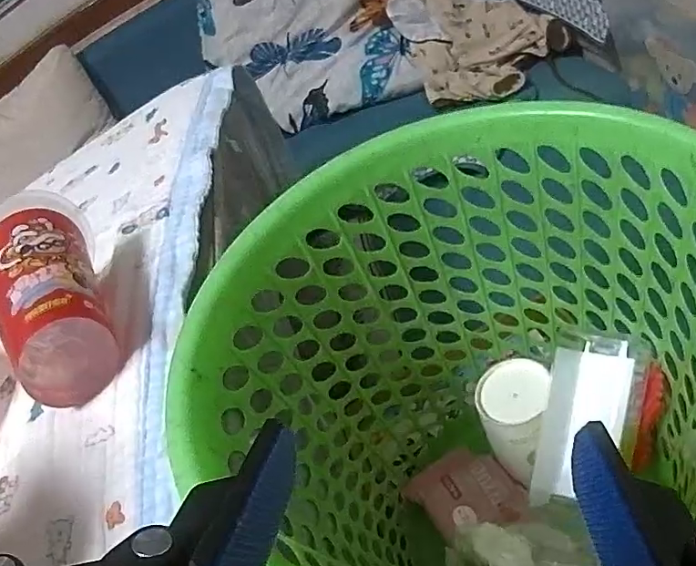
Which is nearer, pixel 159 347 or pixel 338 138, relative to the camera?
pixel 159 347

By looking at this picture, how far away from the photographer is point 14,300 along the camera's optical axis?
0.821 feet

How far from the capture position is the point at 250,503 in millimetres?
91

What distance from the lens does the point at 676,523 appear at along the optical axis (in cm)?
7.5

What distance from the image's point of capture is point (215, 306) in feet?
0.83

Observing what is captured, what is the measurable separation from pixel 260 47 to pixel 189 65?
209 millimetres

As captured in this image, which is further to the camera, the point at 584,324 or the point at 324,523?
the point at 584,324

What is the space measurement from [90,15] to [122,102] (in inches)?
16.53

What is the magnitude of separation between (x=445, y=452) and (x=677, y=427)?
17.2 cm

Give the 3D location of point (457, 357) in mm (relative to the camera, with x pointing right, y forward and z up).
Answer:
(77, 388, -53)

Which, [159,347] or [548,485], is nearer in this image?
[159,347]

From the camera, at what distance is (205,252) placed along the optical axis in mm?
328

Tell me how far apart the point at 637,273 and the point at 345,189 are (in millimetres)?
173

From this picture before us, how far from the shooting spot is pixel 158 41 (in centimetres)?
119.7

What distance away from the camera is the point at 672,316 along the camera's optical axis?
279 millimetres

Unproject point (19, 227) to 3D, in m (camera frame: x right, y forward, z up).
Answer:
(-0.192, 0.286, 0.032)

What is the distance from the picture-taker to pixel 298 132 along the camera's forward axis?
1.10 metres

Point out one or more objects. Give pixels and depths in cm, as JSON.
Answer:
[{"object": "white tube", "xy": [511, 407], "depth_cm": 34.1}, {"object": "green basket", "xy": [338, 266], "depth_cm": 31.2}]
